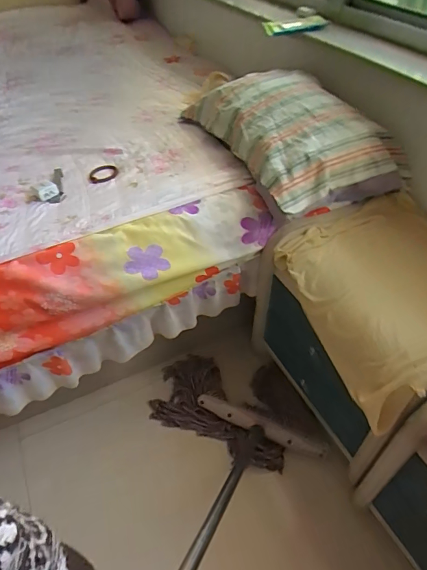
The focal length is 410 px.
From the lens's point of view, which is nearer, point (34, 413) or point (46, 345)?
point (46, 345)

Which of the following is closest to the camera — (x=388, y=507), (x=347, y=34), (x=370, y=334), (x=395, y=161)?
(x=370, y=334)

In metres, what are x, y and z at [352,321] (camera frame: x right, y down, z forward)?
(0.273, 0.072, 0.799)

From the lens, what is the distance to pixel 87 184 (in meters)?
1.022

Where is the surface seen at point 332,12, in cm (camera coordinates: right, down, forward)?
(32.9, -75.3, 112.1)

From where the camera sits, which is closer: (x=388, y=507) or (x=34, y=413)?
(x=388, y=507)

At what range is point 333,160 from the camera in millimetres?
888

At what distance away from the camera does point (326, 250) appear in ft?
2.976

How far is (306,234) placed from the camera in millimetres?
926

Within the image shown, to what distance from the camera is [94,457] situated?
3.503ft

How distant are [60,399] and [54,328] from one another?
40.1 centimetres

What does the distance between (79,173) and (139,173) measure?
0.527 feet

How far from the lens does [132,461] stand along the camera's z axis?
3.501 ft

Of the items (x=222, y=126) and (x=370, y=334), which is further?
(x=222, y=126)

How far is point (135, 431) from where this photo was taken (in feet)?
3.620

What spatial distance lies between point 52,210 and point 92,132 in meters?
0.340

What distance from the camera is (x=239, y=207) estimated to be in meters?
0.932

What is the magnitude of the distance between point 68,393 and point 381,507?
83.4cm

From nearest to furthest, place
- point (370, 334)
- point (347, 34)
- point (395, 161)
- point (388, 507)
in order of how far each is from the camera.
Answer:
point (370, 334) < point (388, 507) < point (395, 161) < point (347, 34)

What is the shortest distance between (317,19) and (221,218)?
2.298 ft

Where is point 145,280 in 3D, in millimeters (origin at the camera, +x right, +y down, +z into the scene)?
(-146, -10, 864)

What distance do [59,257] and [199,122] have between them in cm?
57.9

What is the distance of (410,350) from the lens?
0.721 meters
